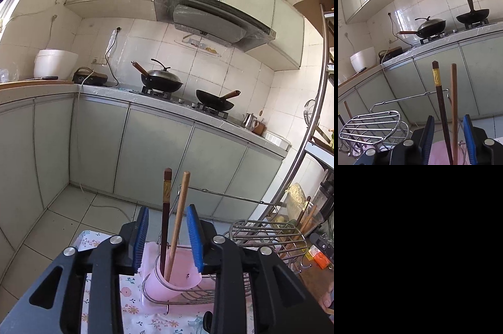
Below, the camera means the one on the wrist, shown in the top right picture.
Can you estimate how far the spot at pixel x=470, y=101 is from the spot at pixel x=397, y=103 (inches)? Leave out the unit.
Answer: 29.6
What's the distance from my viewpoint to the spot at pixel x=470, y=101 (inches)? Leave out the unit.
Answer: 39.4
what is distance between the spot at pixel x=496, y=124 and the spot at pixel x=489, y=129
Measure in inches. Leave out the unit.
Answer: 3.1
